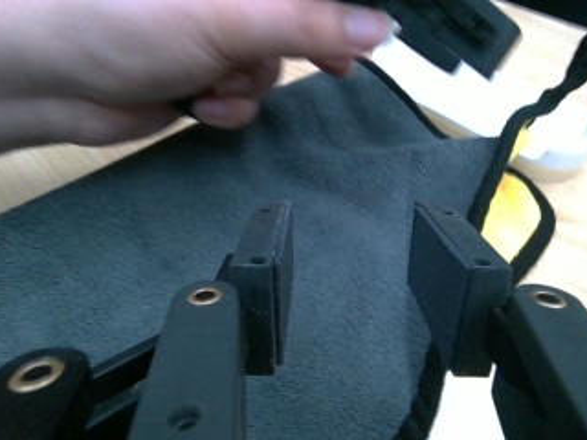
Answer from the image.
**Question:** What's the range from the camera to the cloth at [118, 241], in inches?
**Answer:** 7.3

**Question:** Depth difference? the spot at pixel [232, 186] vs. the spot at pixel [197, 101]. Measure in inches.
**Answer:** 1.6

**Question:** For the spot at pixel [266, 398] and the spot at pixel [576, 76], which is farther from the camera?
**Answer:** spot at pixel [576, 76]

